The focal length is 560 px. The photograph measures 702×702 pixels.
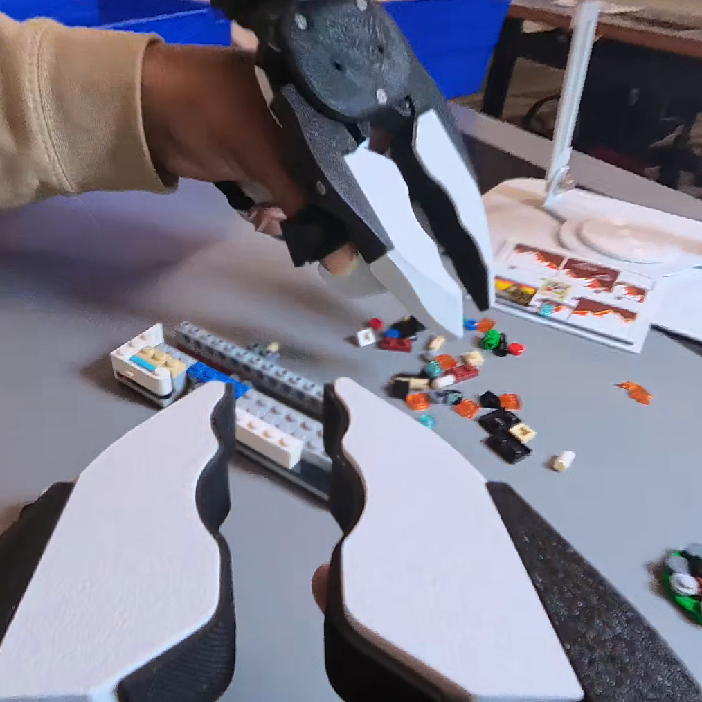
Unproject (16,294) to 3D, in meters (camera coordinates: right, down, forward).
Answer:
(-0.204, -0.032, 0.321)

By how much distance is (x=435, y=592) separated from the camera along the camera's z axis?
7.3 cm

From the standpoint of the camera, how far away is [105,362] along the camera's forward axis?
278 millimetres

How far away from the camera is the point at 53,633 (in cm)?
6.1

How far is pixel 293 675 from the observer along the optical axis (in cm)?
16.4

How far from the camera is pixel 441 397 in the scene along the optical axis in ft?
0.915

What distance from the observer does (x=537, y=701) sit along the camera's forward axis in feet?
0.200

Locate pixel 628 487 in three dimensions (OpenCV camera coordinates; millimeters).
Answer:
(114, 61, 247)

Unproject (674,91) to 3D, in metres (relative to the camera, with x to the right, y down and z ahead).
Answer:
(0.805, -0.639, 1.660)

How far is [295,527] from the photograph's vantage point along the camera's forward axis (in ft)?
0.687

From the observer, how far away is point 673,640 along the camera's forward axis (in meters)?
0.192

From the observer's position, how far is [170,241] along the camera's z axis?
0.390 metres
